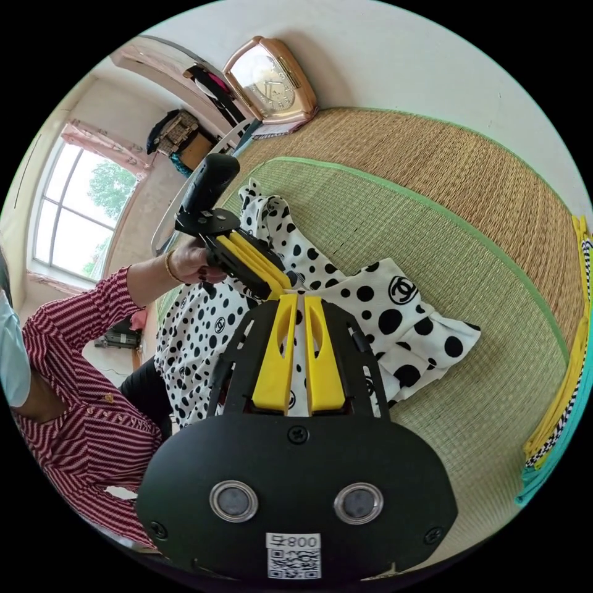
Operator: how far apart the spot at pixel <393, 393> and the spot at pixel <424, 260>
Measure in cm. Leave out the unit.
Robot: 15.8
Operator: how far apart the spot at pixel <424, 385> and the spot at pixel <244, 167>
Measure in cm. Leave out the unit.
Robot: 74.9
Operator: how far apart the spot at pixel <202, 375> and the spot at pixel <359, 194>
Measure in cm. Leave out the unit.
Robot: 46.9
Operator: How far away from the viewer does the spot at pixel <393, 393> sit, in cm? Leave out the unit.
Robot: 15.6
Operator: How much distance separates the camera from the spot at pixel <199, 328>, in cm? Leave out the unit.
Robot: 38.7
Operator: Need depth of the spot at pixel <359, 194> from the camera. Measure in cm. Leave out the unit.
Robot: 23.9
